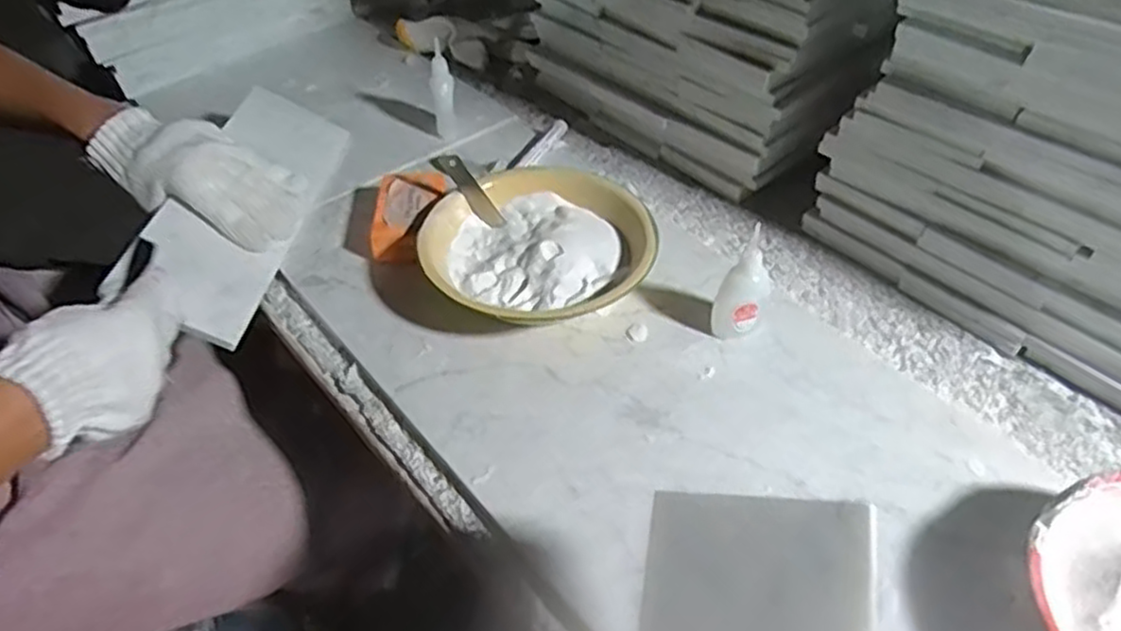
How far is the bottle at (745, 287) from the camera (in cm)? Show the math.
Endpoints: (760, 223), (715, 336)
Real size ≈ 9.2 cm
Size in the image = √((760 - 715)² + (336 - 223)²) = 122 px
Focal length ≈ 760 px
Depth = focal length × real size / size in the image = 760 × 9.2 / 122 = 57.3 cm
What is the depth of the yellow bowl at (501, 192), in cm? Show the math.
Endpoints: (424, 274), (651, 214)
Real size ≈ 19.5 cm
Size in the image = √((651 - 424)² + (274 - 214)²) = 235 px
Depth = focal length × real size / size in the image = 760 × 19.5 / 235 = 63.1 cm
